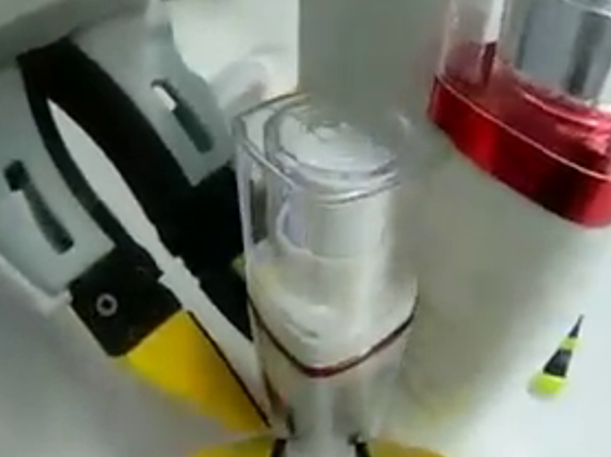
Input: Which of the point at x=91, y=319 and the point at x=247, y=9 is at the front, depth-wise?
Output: the point at x=91, y=319
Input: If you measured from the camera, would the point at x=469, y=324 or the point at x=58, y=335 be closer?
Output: the point at x=469, y=324
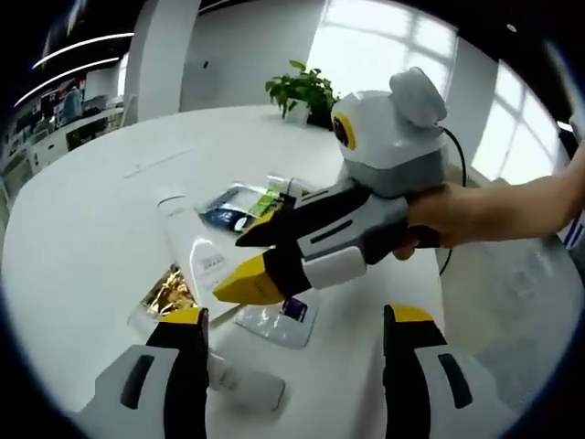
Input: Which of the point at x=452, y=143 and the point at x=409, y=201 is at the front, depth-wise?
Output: the point at x=409, y=201
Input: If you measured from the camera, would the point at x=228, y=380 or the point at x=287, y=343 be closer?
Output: the point at x=228, y=380
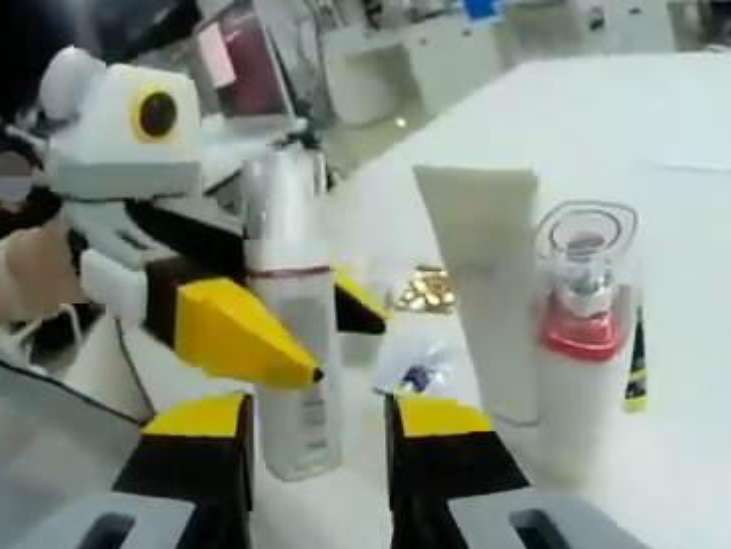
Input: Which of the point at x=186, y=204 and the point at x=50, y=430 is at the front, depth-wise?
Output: the point at x=186, y=204
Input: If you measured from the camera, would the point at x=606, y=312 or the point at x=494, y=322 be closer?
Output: the point at x=606, y=312
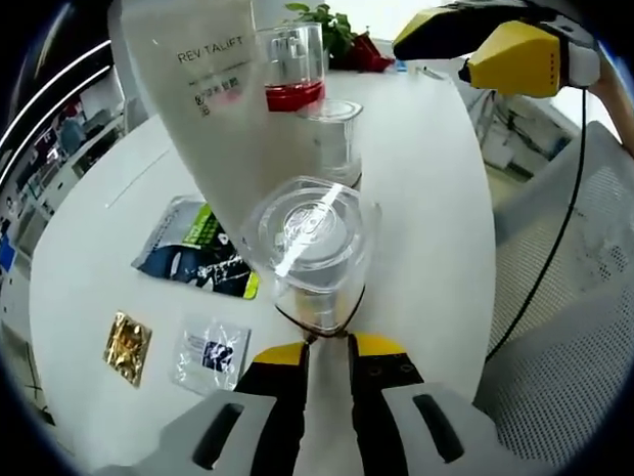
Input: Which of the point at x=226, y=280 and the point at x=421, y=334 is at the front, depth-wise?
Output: the point at x=421, y=334
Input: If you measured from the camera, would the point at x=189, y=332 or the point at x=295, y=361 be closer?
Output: the point at x=295, y=361
